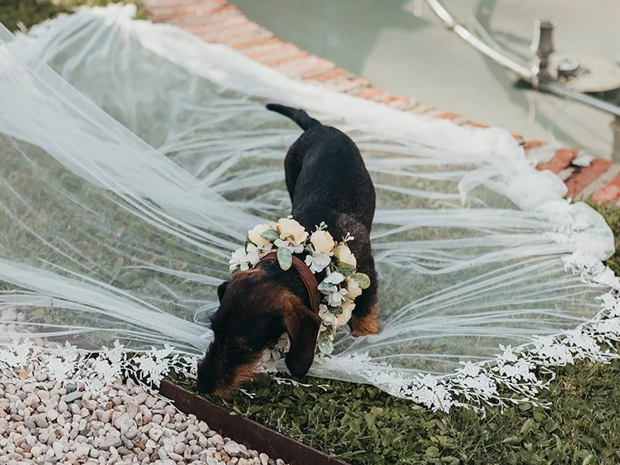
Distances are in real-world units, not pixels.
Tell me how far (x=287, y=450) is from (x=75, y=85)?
7.33 ft

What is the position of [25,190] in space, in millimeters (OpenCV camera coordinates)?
(-1040, -154, 3766)

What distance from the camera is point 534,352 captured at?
332 centimetres

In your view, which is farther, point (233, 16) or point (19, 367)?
point (233, 16)

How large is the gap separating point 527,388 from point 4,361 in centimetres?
164

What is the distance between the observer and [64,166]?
382 centimetres

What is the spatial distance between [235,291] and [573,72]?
2.94m

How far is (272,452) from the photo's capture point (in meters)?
3.00

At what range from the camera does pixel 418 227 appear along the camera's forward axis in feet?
12.9

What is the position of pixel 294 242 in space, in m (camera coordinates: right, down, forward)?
(-0.05, 0.03, 3.02)

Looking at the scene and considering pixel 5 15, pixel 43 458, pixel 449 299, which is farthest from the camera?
pixel 5 15

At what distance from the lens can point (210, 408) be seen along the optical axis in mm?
3051

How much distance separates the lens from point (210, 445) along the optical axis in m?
3.02

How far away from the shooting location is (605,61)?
5.54 metres

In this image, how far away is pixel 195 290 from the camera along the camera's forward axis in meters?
3.55

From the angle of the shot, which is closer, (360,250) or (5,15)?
(360,250)

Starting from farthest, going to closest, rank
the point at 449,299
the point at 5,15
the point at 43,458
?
the point at 5,15 → the point at 449,299 → the point at 43,458

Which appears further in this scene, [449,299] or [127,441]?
[449,299]

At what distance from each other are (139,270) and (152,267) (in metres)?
0.05

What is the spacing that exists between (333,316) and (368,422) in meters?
0.33

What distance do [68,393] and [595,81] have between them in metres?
3.30

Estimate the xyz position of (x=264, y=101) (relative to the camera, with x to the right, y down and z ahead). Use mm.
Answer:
(-200, -578, 4613)

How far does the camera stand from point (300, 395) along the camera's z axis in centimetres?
315
